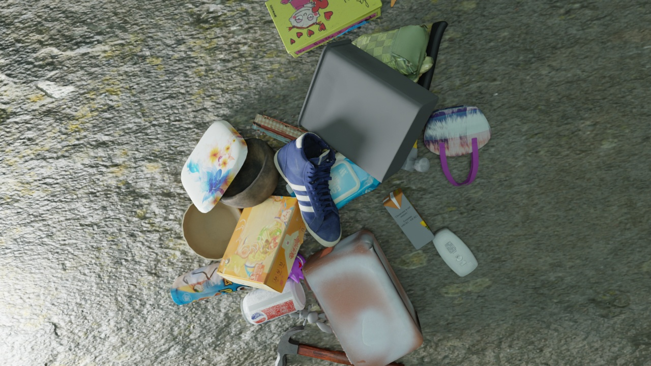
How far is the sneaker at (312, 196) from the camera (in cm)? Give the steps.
Edges: (288, 142), (338, 242)
Real span across the line of sight ≈ 22.6 cm
Span in the image = √((338 - 288)² + (242 - 142)²) = 112 px
Focal length ≈ 470 px
Depth = focal length × real span / span in the image = 470 × 22.6 / 112 = 94.8 cm
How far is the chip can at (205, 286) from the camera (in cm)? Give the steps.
Edges: (177, 304), (248, 286)
Real span across the line of sight ≈ 17.3 cm
Span in the image = √((248 - 177)² + (304 - 286)²) = 73 px
Depth = focal length × real span / span in the image = 470 × 17.3 / 73 = 111.4 cm
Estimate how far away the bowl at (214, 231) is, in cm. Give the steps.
Edges: (182, 219), (239, 219)
Real span across the line of sight ≈ 13.3 cm
Span in the image = 239 - 182 = 57 px
Depth = focal length × real span / span in the image = 470 × 13.3 / 57 = 109.7 cm
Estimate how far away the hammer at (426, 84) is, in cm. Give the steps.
Edges: (433, 22), (415, 170)
Real span across the line of sight ≈ 31.4 cm
Span in the image = √((433 - 415)² + (170 - 22)²) = 149 px
Depth = focal length × real span / span in the image = 470 × 31.4 / 149 = 99.0 cm
